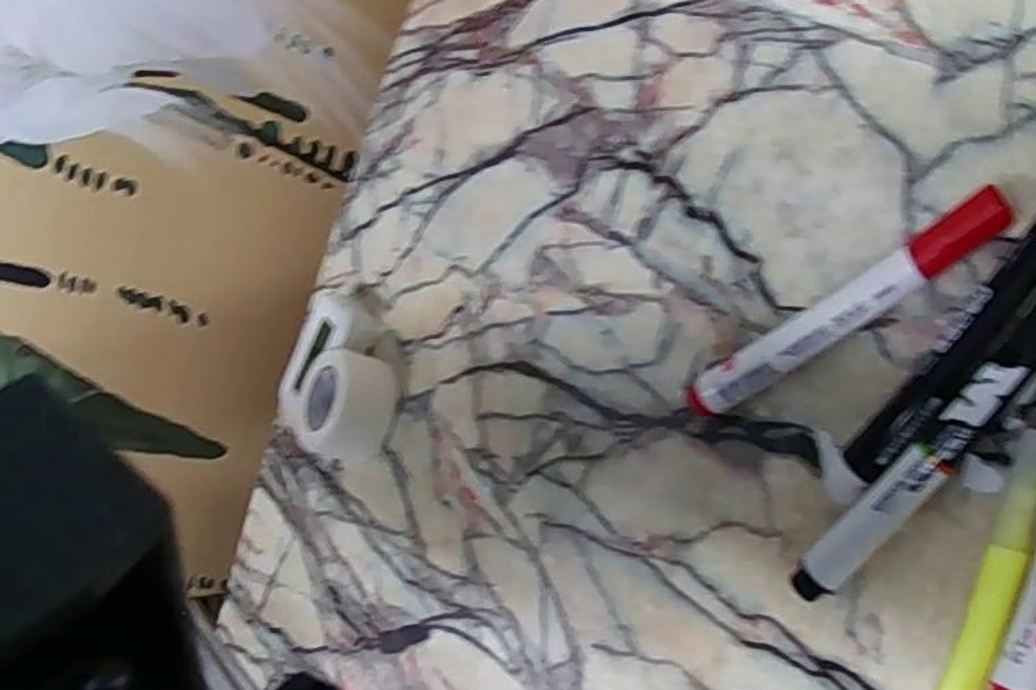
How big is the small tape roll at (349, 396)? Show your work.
Real size ≈ 6.7 cm
Edges: (329, 458), (363, 356)
Apparent size = √((363 − 329)² + (458 − 356)²) = 108 px
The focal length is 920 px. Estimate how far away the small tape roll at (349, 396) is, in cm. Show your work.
Depth = focal length × real size ÷ apparent size = 920 × 6.7 ÷ 108 = 57.1 cm
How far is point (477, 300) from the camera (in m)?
0.51
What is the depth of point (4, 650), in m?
0.08
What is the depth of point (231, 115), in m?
0.74
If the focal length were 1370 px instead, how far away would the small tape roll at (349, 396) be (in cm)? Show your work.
Depth = focal length × real size ÷ apparent size = 1370 × 6.7 ÷ 108 = 85.0 cm
